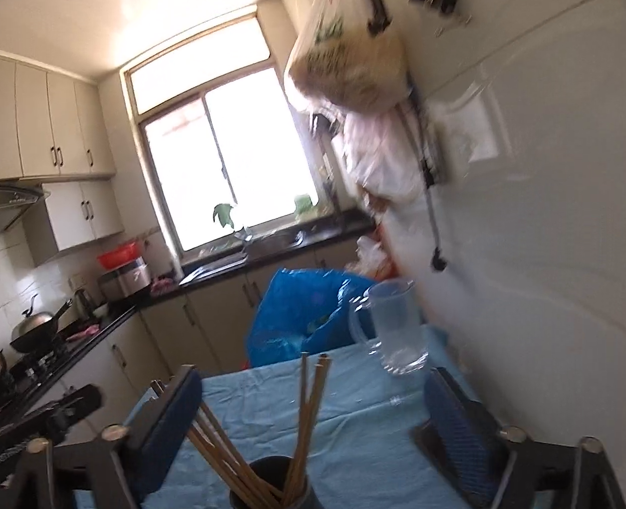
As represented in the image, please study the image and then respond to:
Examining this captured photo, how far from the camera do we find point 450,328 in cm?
76.4

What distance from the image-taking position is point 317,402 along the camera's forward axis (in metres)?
0.23

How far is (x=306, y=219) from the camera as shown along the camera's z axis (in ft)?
6.82

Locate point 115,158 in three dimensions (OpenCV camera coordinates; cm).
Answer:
(-150.0, -77.7, 192.5)

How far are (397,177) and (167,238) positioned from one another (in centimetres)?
188.5

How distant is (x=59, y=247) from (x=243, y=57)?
1.78m

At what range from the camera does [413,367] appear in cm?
48.2

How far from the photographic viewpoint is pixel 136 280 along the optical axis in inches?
62.34

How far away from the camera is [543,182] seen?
277mm

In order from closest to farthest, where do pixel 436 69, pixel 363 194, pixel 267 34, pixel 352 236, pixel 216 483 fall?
pixel 216 483 < pixel 436 69 < pixel 363 194 < pixel 352 236 < pixel 267 34

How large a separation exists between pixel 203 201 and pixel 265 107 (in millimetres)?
812

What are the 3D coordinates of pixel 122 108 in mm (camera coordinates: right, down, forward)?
(-1460, -1171, 1860)

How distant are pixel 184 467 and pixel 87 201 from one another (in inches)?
77.22

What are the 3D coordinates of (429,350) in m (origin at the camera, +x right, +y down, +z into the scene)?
(0.214, 0.173, 0.515)

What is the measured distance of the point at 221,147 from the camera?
204.0cm

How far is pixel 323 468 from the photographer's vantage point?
0.33m

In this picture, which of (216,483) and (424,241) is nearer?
(216,483)

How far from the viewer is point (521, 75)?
9.42 inches

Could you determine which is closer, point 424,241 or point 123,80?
point 424,241

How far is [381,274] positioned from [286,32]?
6.074ft

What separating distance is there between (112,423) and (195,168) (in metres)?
1.75

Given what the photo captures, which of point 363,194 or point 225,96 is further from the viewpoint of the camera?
point 225,96

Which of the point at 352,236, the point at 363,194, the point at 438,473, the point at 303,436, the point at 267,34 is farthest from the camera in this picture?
the point at 267,34
